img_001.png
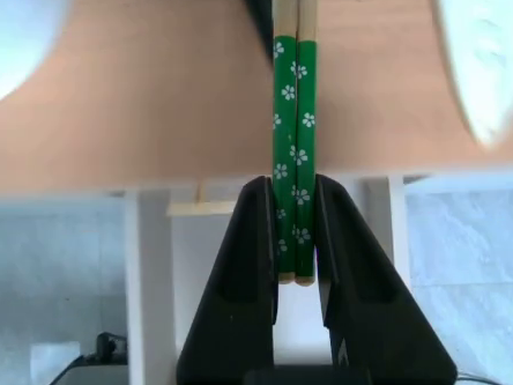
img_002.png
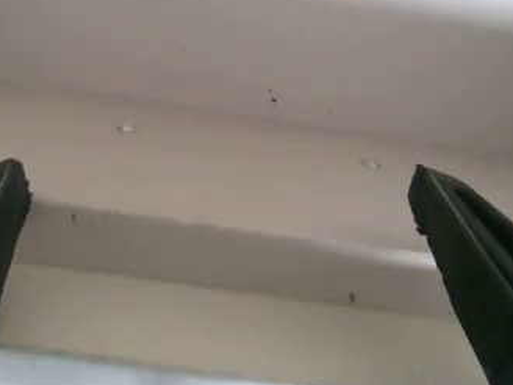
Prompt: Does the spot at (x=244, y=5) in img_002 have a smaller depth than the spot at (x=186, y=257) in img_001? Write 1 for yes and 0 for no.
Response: 1

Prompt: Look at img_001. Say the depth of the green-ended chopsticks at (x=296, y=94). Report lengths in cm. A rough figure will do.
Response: Approximately 12 cm

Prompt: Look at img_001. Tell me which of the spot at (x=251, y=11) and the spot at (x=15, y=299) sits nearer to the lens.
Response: The spot at (x=251, y=11)

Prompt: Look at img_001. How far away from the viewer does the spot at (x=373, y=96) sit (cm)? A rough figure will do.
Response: Approximately 21 cm

